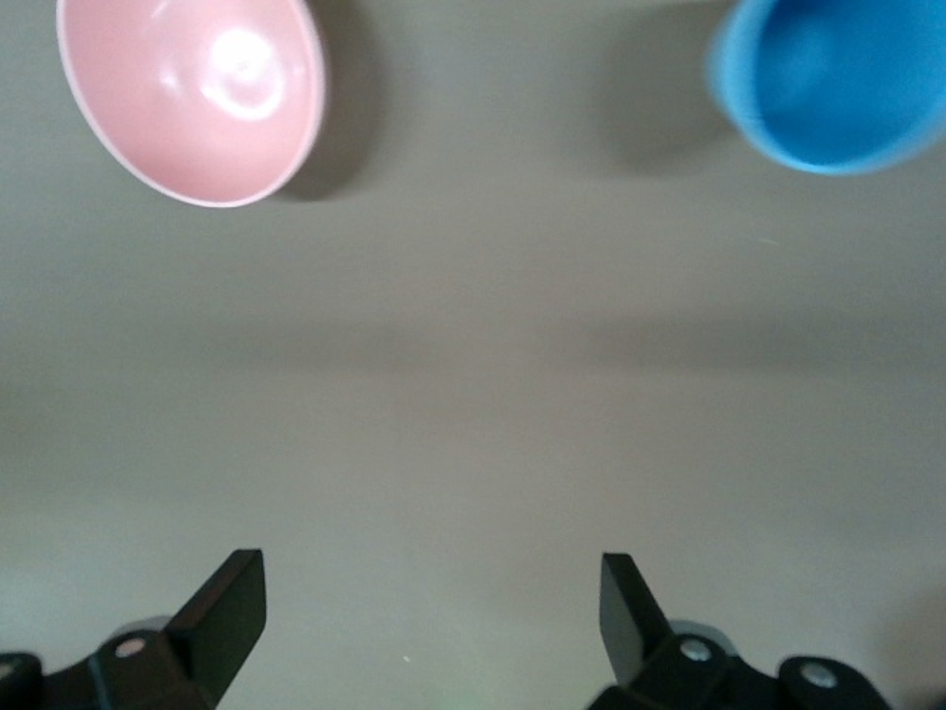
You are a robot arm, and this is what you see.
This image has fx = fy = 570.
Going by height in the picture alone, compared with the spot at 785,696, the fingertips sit higher.
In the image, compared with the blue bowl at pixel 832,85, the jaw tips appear lower.
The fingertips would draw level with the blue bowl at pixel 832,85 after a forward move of 5.2 in.
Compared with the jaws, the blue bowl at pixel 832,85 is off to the right.
